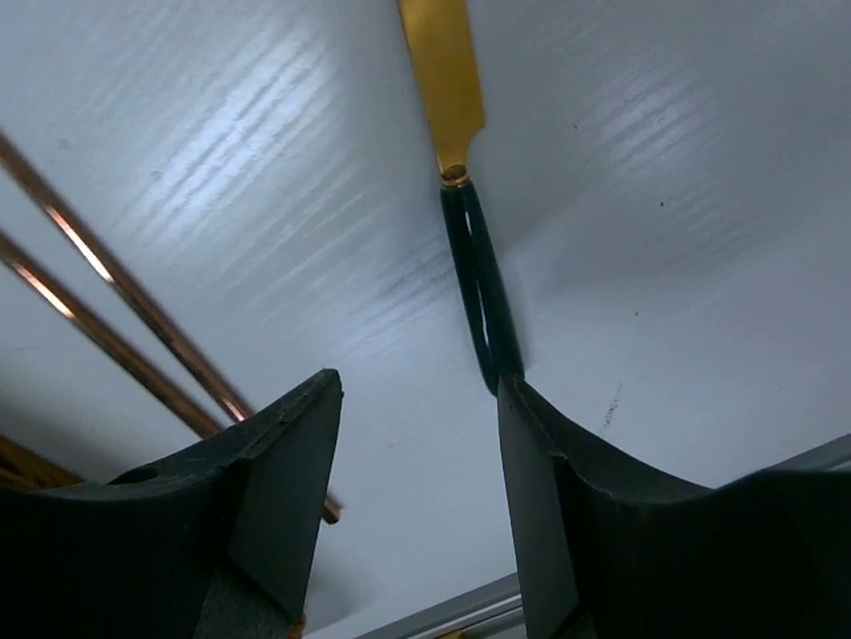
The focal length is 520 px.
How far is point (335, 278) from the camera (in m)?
0.168
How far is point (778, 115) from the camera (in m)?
0.138
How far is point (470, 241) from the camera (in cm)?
15.2
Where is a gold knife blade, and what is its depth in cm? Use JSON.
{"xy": [435, 25], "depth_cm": 12.2}
